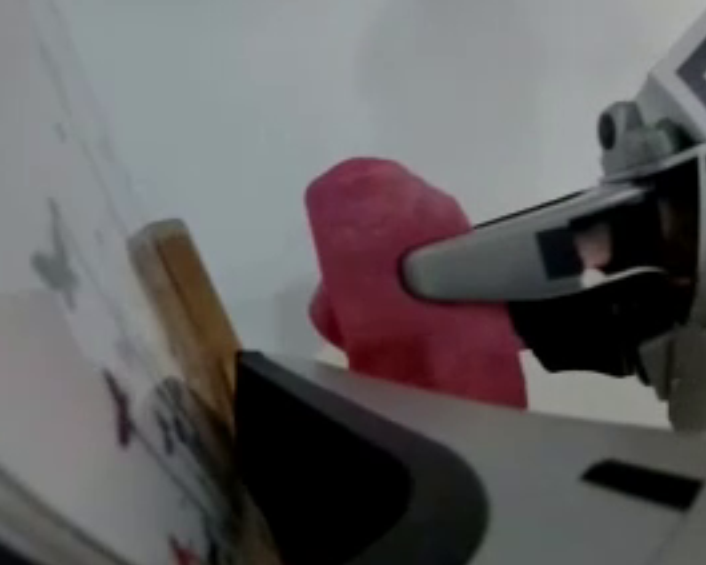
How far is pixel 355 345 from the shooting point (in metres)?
0.209

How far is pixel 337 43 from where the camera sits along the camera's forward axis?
37.4cm

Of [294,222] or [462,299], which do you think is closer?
[462,299]

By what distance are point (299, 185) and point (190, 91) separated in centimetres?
16.0

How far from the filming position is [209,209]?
431mm

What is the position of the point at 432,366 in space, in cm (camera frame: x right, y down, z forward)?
(3.7, 3.9, 20.2)

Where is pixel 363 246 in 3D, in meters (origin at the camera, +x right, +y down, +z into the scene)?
(0.006, -0.018, 0.209)

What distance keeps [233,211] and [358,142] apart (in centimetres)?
16.2

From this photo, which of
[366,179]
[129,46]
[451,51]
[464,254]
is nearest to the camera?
[464,254]

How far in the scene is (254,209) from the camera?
44.4 centimetres

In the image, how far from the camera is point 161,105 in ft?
1.181

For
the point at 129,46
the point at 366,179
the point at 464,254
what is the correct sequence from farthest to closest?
1. the point at 129,46
2. the point at 366,179
3. the point at 464,254

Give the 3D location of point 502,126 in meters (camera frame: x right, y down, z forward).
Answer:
(0.182, -0.170, 0.464)

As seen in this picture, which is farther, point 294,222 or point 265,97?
point 294,222

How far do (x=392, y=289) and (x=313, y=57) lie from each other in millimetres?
292

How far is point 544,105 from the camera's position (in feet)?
1.522

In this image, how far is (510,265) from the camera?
17.2 centimetres

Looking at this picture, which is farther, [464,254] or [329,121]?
[329,121]

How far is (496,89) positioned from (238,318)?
41.3 centimetres

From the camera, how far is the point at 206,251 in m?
0.457

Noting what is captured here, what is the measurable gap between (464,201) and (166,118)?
14.22 inches

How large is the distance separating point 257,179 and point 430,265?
0.293 meters

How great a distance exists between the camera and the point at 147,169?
0.392 metres
